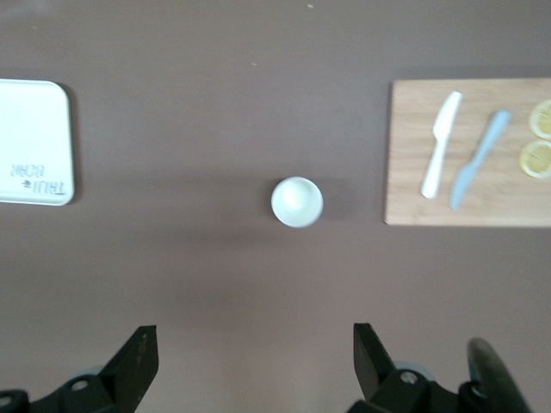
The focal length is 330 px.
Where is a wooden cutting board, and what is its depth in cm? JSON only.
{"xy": [504, 197], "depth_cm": 56.0}
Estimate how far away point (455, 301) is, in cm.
60.8
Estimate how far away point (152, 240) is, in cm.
62.5
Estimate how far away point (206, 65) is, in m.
0.56
